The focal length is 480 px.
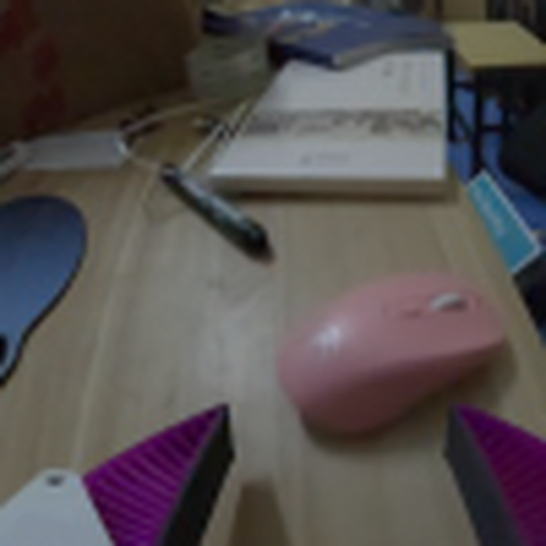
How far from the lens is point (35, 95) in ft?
1.749

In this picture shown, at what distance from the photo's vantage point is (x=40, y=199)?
1.413ft

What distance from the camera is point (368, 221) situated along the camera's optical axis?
311 millimetres

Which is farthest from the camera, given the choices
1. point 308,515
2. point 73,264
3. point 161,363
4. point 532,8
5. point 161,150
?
point 532,8

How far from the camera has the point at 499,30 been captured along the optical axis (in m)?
1.292

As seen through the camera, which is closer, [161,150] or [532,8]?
[161,150]

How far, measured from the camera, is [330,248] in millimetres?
301

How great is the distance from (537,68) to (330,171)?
3.691ft

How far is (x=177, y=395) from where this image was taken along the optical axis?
24.4 cm

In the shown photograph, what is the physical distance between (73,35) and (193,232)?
0.346 meters

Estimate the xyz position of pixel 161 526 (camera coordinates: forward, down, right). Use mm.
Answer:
(95, 58, -27)

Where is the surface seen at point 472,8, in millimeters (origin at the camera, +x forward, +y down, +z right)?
(1711, -1144, 846)

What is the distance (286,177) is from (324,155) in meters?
0.035

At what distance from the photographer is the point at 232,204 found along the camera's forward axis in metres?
0.353

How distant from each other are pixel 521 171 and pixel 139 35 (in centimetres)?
67.4

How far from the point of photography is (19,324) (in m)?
0.305

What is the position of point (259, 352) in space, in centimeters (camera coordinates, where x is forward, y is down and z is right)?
(25.4, 4.2, -0.8)

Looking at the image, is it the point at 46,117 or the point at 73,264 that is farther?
the point at 46,117

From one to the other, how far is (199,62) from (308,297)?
1.076 feet

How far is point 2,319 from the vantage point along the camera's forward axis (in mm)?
313

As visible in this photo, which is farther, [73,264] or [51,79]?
[51,79]

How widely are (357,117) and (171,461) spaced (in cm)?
33.0

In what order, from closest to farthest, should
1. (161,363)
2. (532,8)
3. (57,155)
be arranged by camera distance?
(161,363)
(57,155)
(532,8)
